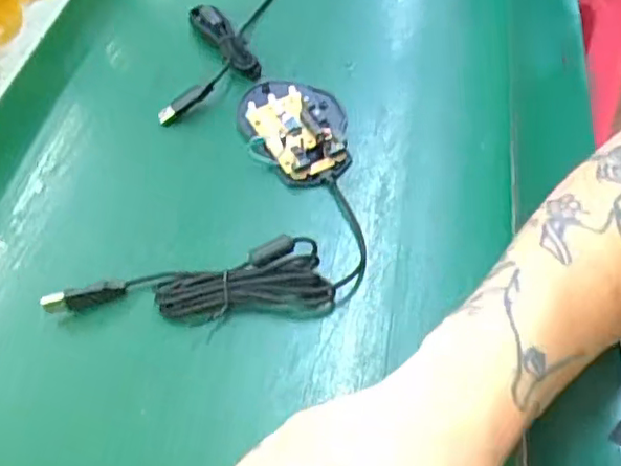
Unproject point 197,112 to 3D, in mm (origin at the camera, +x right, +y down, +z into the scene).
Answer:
(-88, -93, 500)

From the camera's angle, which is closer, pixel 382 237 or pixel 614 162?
pixel 614 162

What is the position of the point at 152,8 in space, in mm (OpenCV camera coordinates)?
(-181, -256, 736)

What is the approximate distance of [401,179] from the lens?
1.453 feet

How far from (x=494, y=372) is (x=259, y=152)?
25.0 centimetres

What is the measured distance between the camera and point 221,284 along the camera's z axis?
0.383 meters

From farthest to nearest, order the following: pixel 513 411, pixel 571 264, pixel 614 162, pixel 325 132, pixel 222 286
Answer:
pixel 325 132
pixel 222 286
pixel 614 162
pixel 571 264
pixel 513 411

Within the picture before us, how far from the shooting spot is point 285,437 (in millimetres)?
280

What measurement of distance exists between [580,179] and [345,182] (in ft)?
0.508

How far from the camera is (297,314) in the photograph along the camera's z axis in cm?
38.3

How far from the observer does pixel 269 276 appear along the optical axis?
38.2 cm

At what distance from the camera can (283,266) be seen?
0.386m

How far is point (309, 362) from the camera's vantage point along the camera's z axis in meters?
0.367

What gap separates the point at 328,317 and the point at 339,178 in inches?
4.15

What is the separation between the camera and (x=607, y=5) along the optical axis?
120.5 centimetres

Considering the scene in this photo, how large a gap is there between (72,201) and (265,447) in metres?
0.255

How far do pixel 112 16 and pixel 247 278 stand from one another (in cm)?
44.8

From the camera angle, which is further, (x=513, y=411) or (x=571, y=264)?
(x=571, y=264)

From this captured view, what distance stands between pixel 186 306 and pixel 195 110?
0.181 m

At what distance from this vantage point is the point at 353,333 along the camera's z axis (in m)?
0.372

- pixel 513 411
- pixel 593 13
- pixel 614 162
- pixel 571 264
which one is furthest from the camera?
pixel 593 13

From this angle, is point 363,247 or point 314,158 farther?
point 314,158

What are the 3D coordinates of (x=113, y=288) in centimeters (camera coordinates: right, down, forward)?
(-11.9, 3.4, 39.3)
